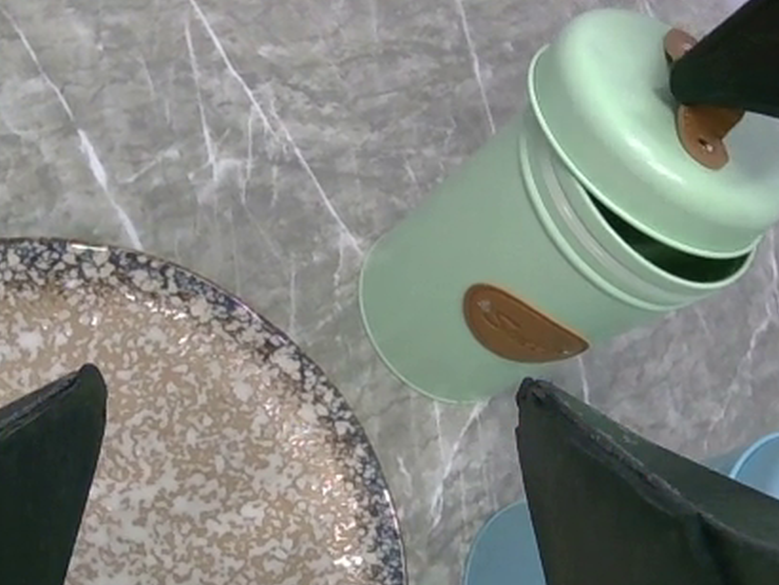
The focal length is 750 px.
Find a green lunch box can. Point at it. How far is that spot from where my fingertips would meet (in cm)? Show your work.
Where the fingertips would meet: pixel (307, 391), depth ≈ 14.9 cm
Green lunch box can: pixel (464, 289), depth ≈ 31.5 cm
Forward = object depth - fingertip depth = 31.5 - 14.9 = 16.6 cm
Right of the fingertips ≈ 6.0 cm
Down from the fingertips ≈ -2.3 cm
Distance = sqrt(forward^2 + right^2 + down^2) = sqrt(16.6^2 + 6.0^2 + (-2.3)^2) = 17.8 cm
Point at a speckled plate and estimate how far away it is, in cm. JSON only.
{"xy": [114, 471], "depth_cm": 29.6}
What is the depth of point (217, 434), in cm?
32.0
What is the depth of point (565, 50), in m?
0.26
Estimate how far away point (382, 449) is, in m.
0.36
